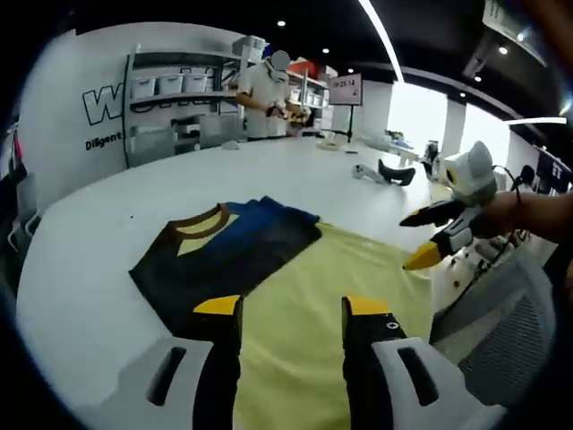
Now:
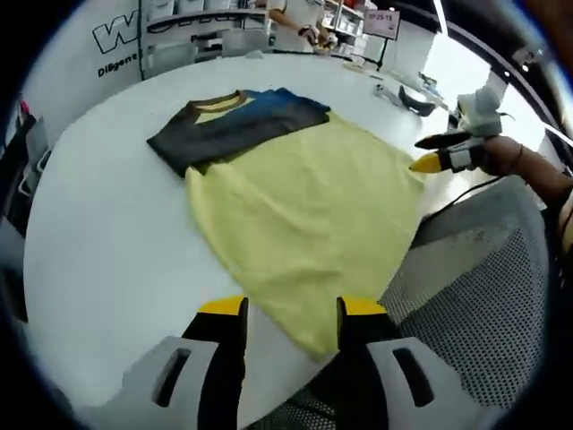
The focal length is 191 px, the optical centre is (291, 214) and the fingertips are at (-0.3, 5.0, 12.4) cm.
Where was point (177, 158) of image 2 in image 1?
[166, 310]
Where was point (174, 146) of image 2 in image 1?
[160, 291]
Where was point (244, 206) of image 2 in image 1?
[255, 371]
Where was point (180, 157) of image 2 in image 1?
[168, 309]
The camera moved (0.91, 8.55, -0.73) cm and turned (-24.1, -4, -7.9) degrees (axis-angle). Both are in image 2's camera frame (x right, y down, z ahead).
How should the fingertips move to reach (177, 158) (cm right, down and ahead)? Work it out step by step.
In image 1: (166, 310)
Lens distortion: too large to triangulate
Depth ≈ 20.7 cm
Right of the camera ≈ -14.7 cm
Down from the camera ≈ -7.3 cm
From the fingertips = (right, down, depth) - fingertips = (-14.7, -7.3, 20.7) - (-0.3, 5.0, 12.4) = (-14.4, -12.3, 8.3) cm
Would the fingertips close on that exact spot? no
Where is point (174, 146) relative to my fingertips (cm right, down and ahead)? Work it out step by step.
In image 1: (160, 291)
Lens distortion: too large to triangulate
Depth ≈ 22.8 cm
Right of the camera ≈ -17.1 cm
Down from the camera ≈ -10.0 cm
From the fingertips = (right, down, depth) - fingertips = (-17.1, -10.0, 22.8) - (-0.3, 5.0, 12.4) = (-16.8, -15.0, 10.4) cm
Would the fingertips close on that exact spot? no
